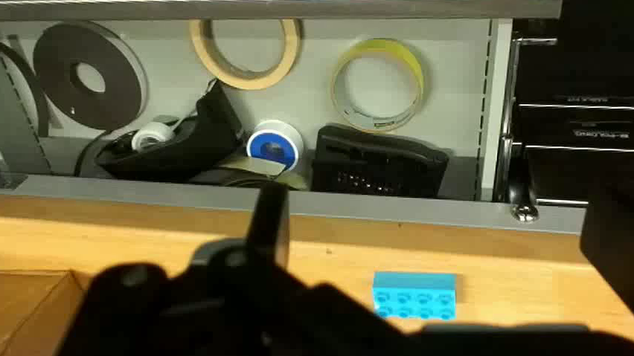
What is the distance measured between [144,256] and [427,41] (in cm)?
33.0

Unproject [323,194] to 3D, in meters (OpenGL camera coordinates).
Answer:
(0.006, -0.016, -0.522)

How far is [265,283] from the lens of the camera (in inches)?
4.10

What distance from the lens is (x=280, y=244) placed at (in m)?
0.13

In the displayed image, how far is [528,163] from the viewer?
517 millimetres

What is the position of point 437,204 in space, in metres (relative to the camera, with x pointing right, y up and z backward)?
(0.109, -0.023, -0.487)

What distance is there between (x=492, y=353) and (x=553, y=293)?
37.9 centimetres

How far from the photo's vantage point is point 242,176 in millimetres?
579

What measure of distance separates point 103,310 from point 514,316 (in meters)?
0.42

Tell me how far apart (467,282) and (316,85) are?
23.8 centimetres

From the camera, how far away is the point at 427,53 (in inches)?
19.46

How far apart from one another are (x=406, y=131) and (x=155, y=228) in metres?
0.26

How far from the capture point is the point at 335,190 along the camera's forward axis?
57.6 cm

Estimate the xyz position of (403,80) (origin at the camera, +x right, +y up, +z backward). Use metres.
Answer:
(0.083, 0.093, -0.516)

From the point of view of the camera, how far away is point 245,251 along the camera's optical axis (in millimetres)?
116

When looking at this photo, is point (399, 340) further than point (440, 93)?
No

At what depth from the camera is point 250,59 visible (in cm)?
54.1

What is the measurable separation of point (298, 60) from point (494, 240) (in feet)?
0.81

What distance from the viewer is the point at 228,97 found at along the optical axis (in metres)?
0.57

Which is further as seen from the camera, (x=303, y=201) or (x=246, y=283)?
(x=303, y=201)
